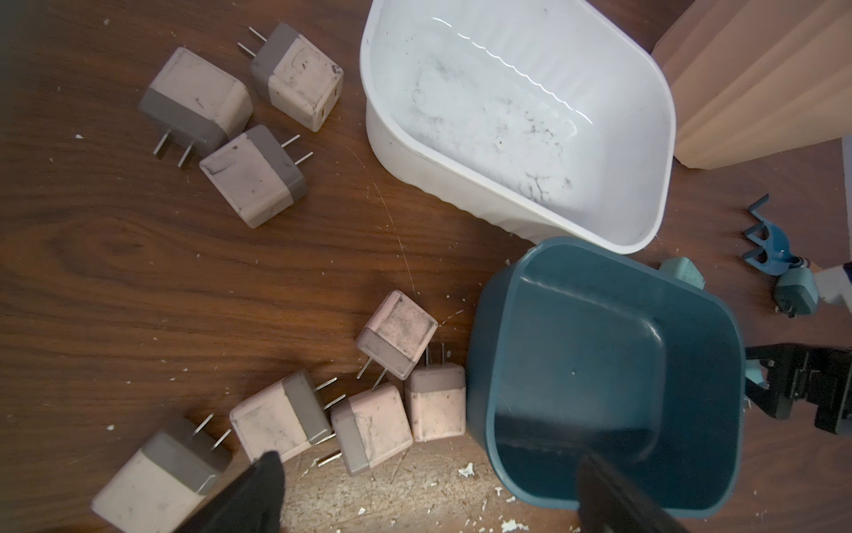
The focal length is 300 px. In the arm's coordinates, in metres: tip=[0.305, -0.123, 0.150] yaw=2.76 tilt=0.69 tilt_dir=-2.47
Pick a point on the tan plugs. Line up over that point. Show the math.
Tan plugs: pixel (371, 429)
Spot straight below the gripper: (359, 379)
Gap right in the picture ≈ 0.004 m
Gap up in the picture ≈ -0.025 m
Picture right, in the arm's axes = (cos(yaw), sin(yaw)) = (cos(2.76), sin(2.76)) = (-0.928, 0.372)
Picture up, in the arm's axes = (-sin(yaw), cos(yaw)) = (-0.372, -0.928)
Move = gap right × picture right + gap up × picture up = 0.004 × (-0.928, 0.372) + (-0.025) × (-0.372, -0.928) = (0.006, 0.025) m
Target = tip + move = (0.305, -0.123) + (0.006, 0.025) = (0.311, -0.098) m
Distance to move = √(0.006² + 0.025²) = 0.026 m
Lined up to begin with (within 0.02 m)? 0.026 ≥ 0.02, so no
